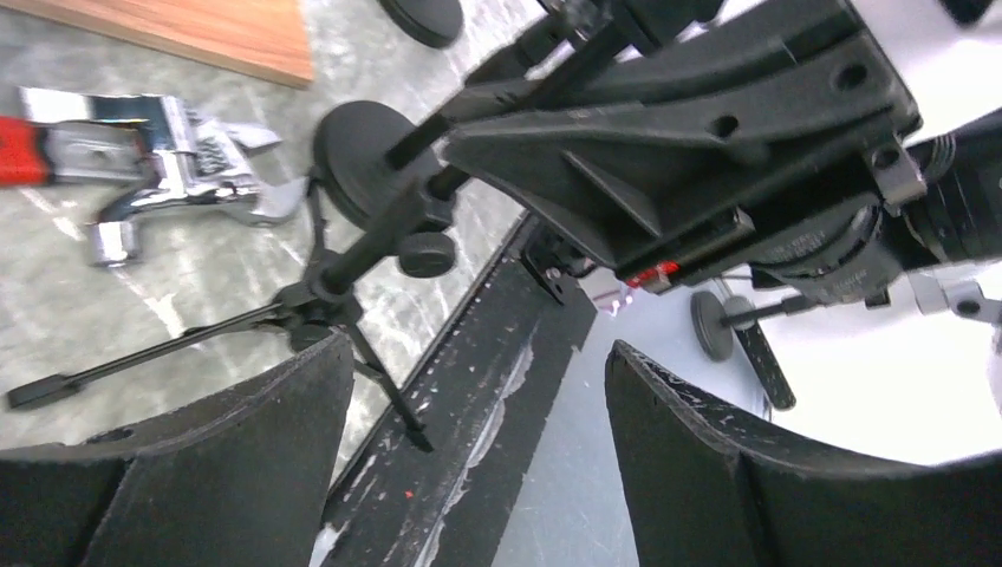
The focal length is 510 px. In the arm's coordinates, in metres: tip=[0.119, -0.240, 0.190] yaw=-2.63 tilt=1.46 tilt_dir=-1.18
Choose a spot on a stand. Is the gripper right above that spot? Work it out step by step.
Stand: pixel (433, 26)
Where the gripper would land: (239, 441)
Error right in the picture ≈ 0.066 m
Error up in the picture ≈ 0.389 m
Picture right, in the arm's axes = (cos(yaw), sin(yaw)) = (cos(-2.63), sin(-2.63)) = (-0.872, -0.490)
Picture up, in the arm's axes = (-sin(yaw), cos(yaw)) = (0.490, -0.872)
Move = error right * picture right + error up * picture up = 0.066 * (-0.872, -0.490) + 0.389 * (0.490, -0.872) = (0.133, -0.372) m
Goal = tip + move = (0.119, -0.240) + (0.133, -0.372) = (0.252, -0.612) m
Length of the move = sqrt(0.133^2 + (-0.372)^2) = 0.395 m
Lined up (within 0.02 m)? 0.395 >= 0.02, so no
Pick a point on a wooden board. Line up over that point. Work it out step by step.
Wooden board: pixel (241, 36)
Where the gripper would land: (239, 441)
Error right in the picture ≈ -0.070 m
Error up in the picture ≈ 0.239 m
Picture right, in the arm's axes = (cos(yaw), sin(yaw)) = (cos(-2.63), sin(-2.63)) = (-0.872, -0.490)
Picture up, in the arm's axes = (-sin(yaw), cos(yaw)) = (0.490, -0.872)
Move = error right * picture right + error up * picture up = -0.070 * (-0.872, -0.490) + 0.239 * (0.490, -0.872) = (0.178, -0.174) m
Goal = tip + move = (0.119, -0.240) + (0.178, -0.174) = (0.297, -0.414) m
Length of the move = sqrt(0.178^2 + (-0.174)^2) = 0.249 m
Lined up before moving (within 0.02 m)? 0.249 >= 0.02, so no
